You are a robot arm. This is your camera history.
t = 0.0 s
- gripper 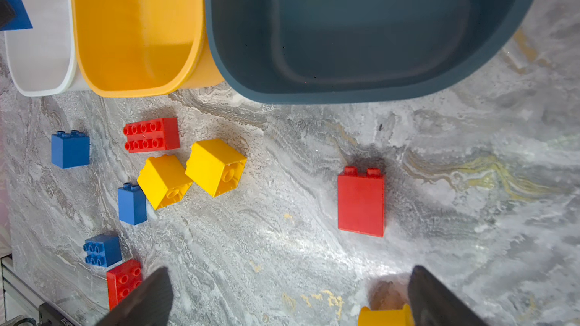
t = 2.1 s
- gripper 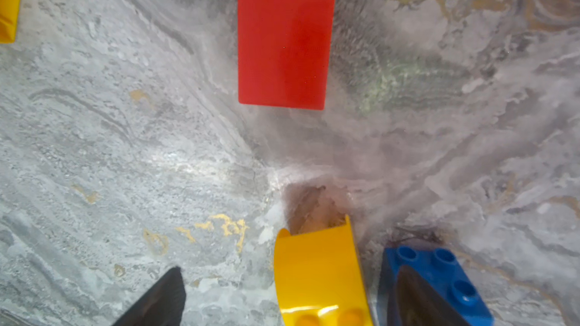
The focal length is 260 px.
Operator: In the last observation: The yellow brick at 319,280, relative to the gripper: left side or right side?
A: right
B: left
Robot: A
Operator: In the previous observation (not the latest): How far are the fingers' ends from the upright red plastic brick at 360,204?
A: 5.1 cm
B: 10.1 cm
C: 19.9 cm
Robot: B
